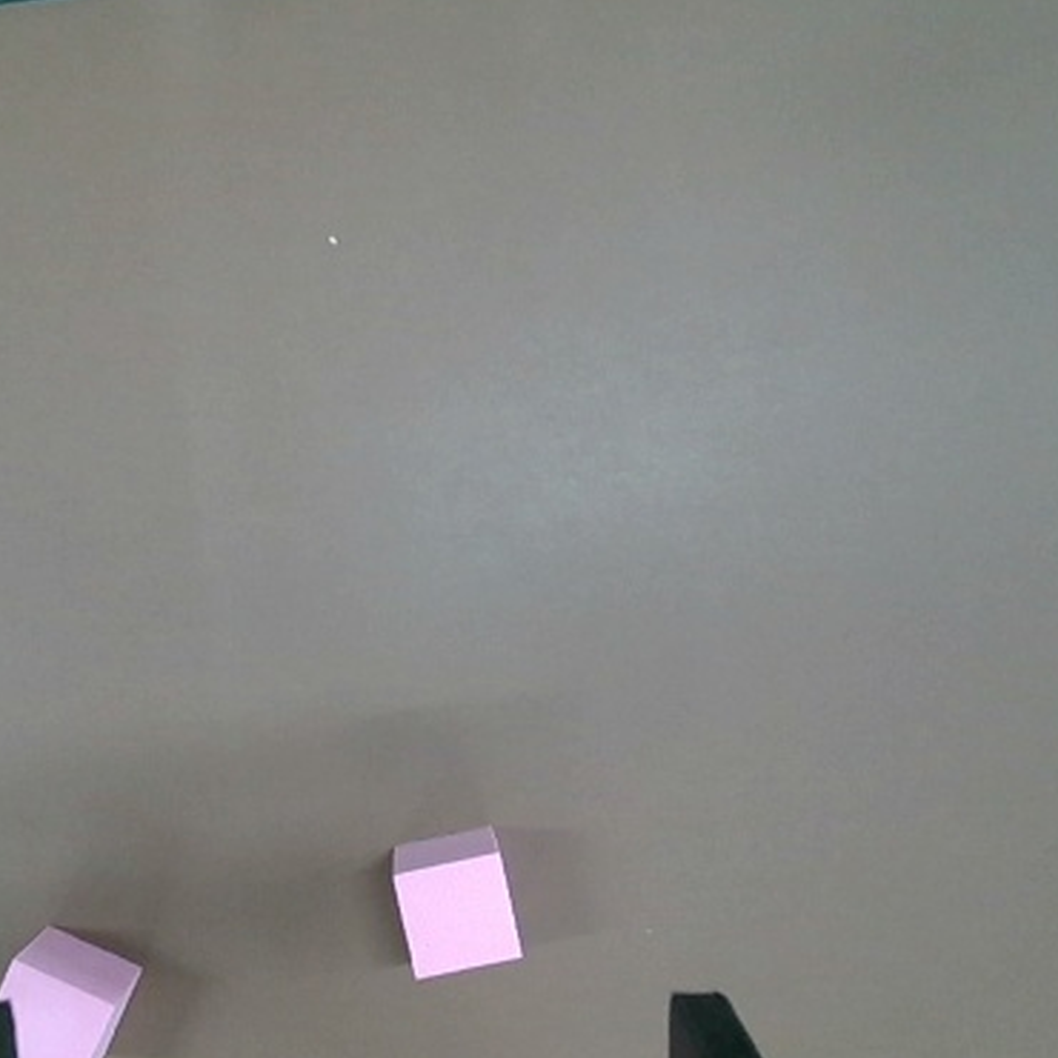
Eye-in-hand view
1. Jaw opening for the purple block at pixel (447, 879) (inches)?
2.3 inches
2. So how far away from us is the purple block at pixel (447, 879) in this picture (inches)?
23.8 inches
